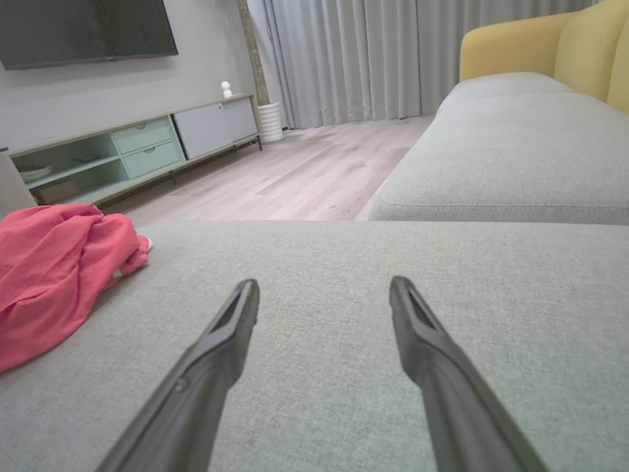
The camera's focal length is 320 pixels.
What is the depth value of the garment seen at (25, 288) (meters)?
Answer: approx. 0.30 m
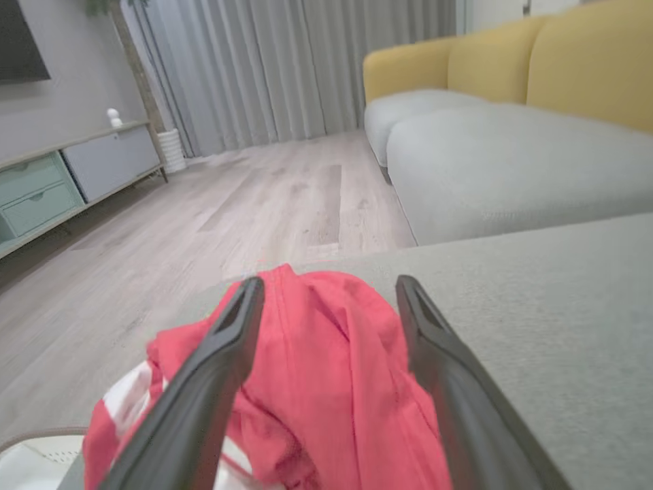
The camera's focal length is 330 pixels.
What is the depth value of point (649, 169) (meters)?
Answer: approx. 0.58 m
